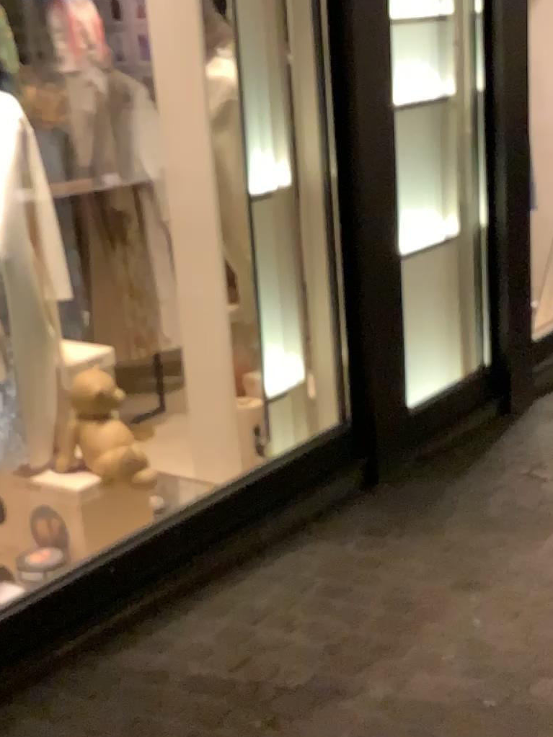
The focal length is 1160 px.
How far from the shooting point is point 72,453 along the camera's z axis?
366 centimetres

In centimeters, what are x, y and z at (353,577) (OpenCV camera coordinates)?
(22, 59, 326)

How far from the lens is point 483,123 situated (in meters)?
4.50

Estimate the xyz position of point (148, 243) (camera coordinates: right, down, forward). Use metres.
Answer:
(-0.54, -0.53, 4.92)

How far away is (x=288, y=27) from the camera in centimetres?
373

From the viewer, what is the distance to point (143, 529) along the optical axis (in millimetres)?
3194

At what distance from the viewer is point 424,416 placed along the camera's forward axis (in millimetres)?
4381

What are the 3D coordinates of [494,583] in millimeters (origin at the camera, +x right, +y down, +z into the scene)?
(594, 585, 3180)

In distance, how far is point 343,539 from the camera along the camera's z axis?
3.52 metres

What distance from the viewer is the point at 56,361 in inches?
140

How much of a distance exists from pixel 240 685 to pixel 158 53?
226 cm

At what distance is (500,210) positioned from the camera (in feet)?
15.0

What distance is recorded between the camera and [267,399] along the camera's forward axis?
165 inches

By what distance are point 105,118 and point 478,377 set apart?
1.84 m
